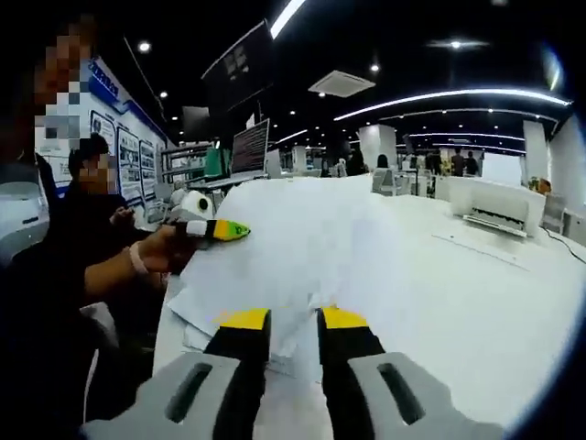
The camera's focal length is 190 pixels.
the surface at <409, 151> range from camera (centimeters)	289.2
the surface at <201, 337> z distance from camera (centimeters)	16.8
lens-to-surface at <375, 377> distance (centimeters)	4.4
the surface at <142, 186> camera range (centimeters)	258.3
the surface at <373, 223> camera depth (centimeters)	53.5
